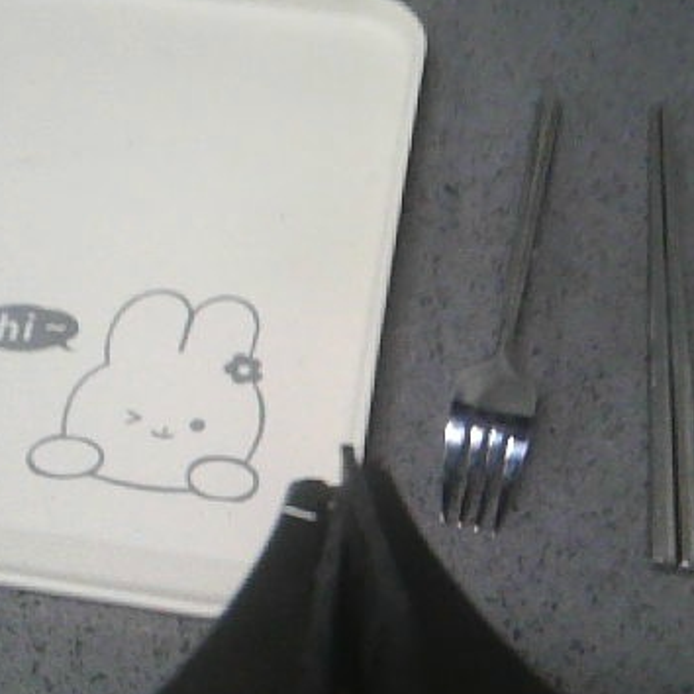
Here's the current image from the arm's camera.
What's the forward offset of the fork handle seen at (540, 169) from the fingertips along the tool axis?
roughly 238 millimetres

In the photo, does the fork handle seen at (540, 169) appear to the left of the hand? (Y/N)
N

